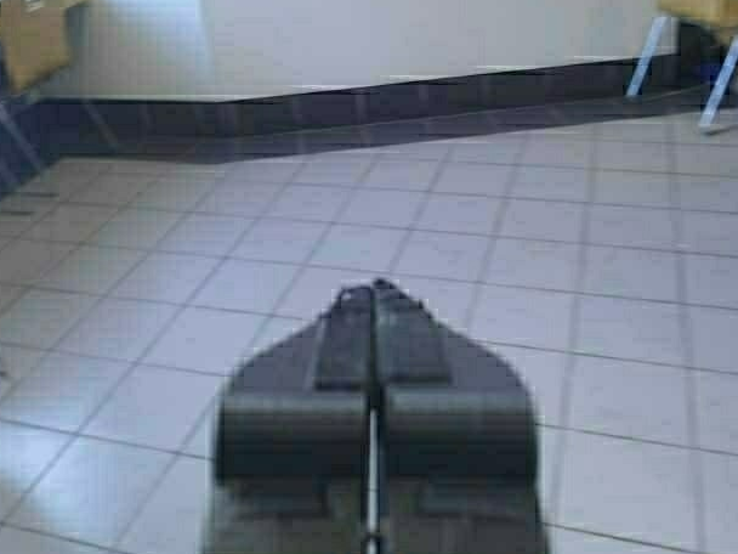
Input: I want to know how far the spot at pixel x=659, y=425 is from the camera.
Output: 5.1 ft
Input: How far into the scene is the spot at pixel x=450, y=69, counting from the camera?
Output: 9.8 ft
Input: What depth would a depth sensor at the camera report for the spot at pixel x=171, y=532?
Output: 4.8 ft
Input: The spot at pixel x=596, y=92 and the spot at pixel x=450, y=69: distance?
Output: 2.0 ft
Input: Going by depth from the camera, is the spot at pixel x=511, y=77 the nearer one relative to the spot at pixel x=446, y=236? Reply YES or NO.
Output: NO
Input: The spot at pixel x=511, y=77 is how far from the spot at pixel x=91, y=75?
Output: 5.4 ft
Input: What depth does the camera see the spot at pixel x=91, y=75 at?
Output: 10.1 ft
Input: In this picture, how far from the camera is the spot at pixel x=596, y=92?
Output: 10.0 ft
